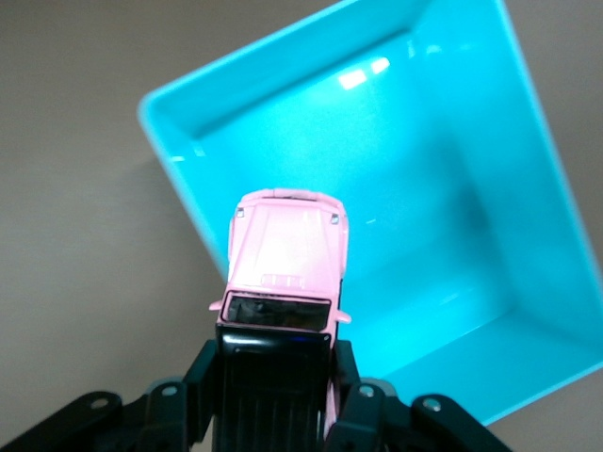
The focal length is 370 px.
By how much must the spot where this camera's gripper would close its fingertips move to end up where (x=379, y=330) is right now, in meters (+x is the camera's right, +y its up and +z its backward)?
(0.087, -0.044, -0.202)

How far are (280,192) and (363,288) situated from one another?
221 mm

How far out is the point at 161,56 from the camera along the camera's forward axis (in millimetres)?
314

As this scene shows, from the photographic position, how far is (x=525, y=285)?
1.121 ft

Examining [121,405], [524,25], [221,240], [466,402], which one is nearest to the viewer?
[121,405]

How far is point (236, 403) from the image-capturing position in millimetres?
136

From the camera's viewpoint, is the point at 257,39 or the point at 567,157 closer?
the point at 257,39

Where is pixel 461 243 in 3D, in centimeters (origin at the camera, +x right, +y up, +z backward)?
(15.5, -1.6, -35.8)

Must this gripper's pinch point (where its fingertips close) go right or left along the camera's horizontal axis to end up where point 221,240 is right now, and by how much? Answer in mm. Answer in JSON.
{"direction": "left", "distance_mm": 48}

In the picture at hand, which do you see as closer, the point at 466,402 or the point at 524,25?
the point at 466,402

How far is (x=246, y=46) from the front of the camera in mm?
319

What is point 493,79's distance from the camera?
265mm

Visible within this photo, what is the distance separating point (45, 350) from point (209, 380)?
29.2 cm

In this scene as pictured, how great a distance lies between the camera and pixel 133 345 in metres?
0.344

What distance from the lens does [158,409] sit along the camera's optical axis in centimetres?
10.7

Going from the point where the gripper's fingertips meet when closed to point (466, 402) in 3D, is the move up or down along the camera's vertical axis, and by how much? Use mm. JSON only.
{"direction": "down", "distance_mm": 89}

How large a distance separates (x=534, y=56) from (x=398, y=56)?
0.445 ft

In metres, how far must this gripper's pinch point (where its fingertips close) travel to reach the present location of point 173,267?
0.207

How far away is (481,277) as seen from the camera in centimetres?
36.5

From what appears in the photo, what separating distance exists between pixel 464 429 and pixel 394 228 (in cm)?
26.4

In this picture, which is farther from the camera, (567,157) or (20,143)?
(567,157)

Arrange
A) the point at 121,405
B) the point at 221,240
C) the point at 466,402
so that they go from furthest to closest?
the point at 466,402 > the point at 221,240 > the point at 121,405

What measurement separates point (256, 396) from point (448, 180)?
284 mm

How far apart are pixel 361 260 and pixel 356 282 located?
22mm

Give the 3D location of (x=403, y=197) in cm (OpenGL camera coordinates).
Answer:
(9.5, 2.9, -34.8)

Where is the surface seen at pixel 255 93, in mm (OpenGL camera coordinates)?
(-39, 109, -296)

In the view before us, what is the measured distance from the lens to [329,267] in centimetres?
14.9
